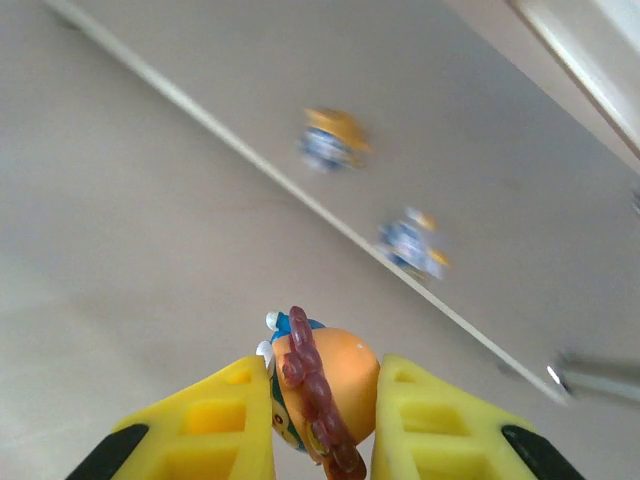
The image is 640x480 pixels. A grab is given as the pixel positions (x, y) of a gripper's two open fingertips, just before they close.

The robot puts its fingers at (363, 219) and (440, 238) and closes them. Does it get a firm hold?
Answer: Yes

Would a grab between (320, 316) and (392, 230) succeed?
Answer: No

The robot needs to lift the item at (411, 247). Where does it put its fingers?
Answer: [[405, 207], [410, 290]]

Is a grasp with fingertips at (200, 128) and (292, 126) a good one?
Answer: No

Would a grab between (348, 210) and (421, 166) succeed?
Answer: No

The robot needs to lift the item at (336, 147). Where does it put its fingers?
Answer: [[291, 122], [363, 169]]

